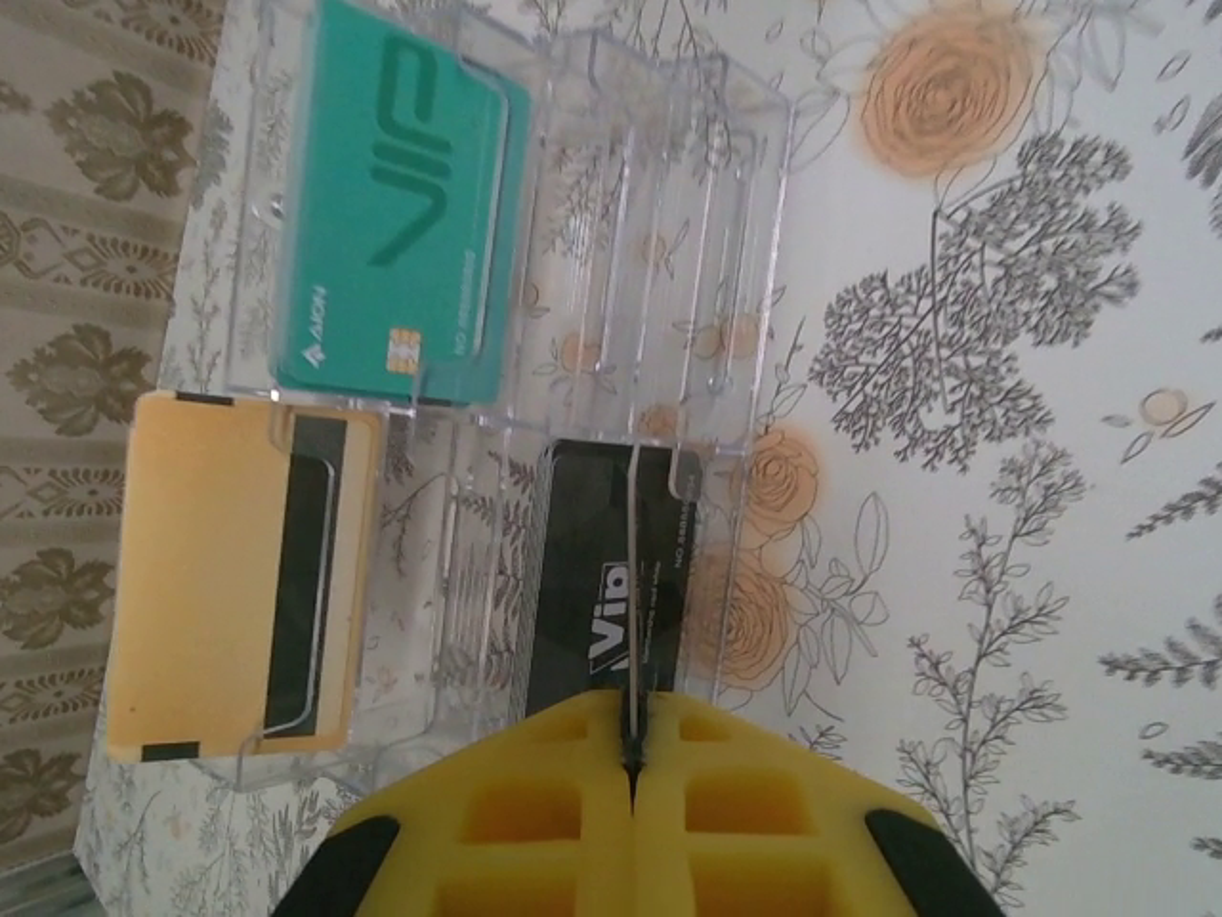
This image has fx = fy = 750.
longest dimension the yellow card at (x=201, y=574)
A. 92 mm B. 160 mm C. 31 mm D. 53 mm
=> A
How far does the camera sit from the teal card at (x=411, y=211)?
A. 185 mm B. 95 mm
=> A
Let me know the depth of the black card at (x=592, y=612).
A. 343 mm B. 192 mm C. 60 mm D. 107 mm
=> B
